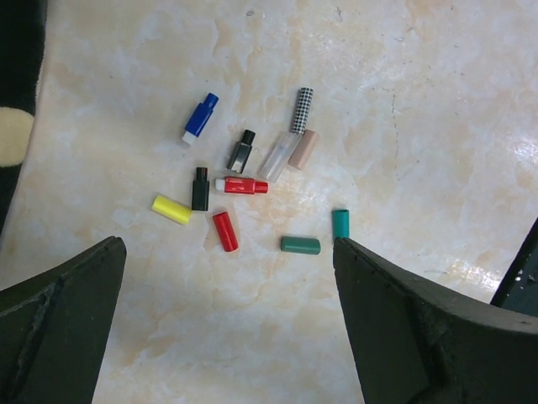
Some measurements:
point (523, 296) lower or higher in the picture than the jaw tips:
Lower.
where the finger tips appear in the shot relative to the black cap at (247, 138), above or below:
Below.
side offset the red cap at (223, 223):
Left by 0.4 centimeters.
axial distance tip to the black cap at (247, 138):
13.4 centimeters.
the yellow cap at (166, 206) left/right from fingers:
Left by 4.8 centimeters.
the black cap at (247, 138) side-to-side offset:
Right by 1.5 centimeters.
